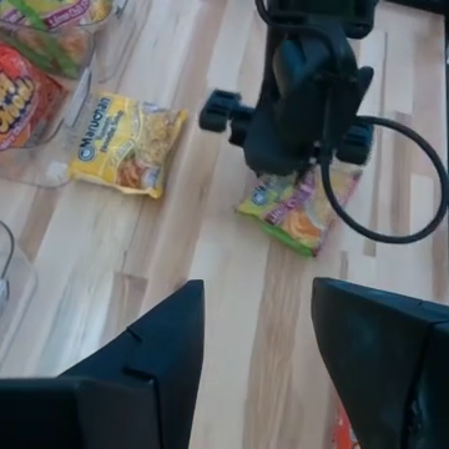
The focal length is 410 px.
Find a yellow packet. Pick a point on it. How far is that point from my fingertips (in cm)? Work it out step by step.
Where the fingertips would meet: pixel (258, 299), depth ≈ 11.0 cm
Yellow packet: pixel (130, 132), depth ≈ 48.8 cm
Forward = object depth − fingertip depth = 48.8 − 11.0 = 37.8 cm
Right of the fingertips ≈ -11.9 cm
Down from the fingertips ≈ -13.5 cm
Straight-line distance = √(forward² + right² + down²) = √(37.8² + (-11.9)² + (-13.5)²) = 41.9 cm
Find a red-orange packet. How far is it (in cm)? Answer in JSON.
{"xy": [1, 95], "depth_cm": 43.5}
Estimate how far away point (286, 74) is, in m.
0.300
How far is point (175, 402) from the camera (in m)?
0.069
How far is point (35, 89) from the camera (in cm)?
47.5
